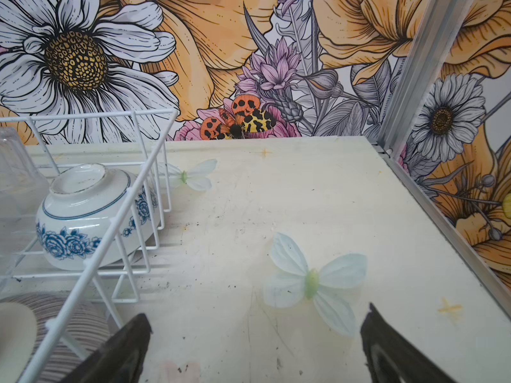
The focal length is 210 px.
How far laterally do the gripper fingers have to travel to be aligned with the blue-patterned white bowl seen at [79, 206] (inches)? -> The side-to-side move that centers the gripper on the blue-patterned white bowl seen at [79, 206] is 5.8 inches left.
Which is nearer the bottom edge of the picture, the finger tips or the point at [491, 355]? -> The point at [491, 355] is closer to the bottom edge than the finger tips.
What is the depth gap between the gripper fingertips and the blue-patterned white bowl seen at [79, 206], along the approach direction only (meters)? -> Depth-wise, along the approach, the blue-patterned white bowl seen at [79, 206] lies in front of the fingers by 0.102 meters.
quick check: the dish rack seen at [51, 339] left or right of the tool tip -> The dish rack seen at [51, 339] lies to the gripper's left.
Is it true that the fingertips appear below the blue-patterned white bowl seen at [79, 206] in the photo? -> Yes.
